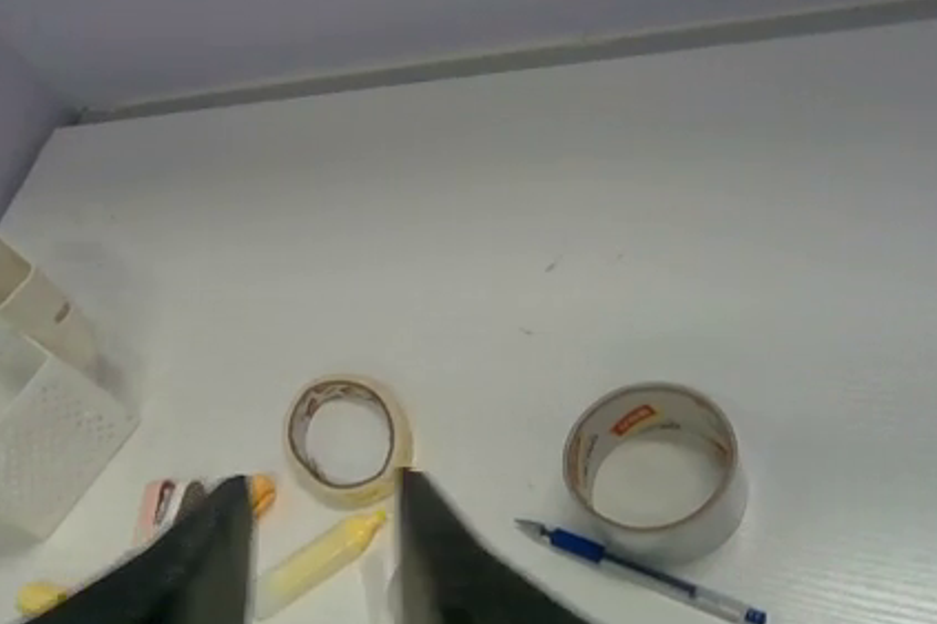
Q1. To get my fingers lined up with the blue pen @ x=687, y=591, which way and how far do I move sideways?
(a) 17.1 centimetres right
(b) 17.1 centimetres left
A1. a

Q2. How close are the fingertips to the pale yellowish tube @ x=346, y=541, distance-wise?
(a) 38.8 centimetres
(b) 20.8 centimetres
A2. a

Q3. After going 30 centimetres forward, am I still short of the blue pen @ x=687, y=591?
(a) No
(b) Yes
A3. a

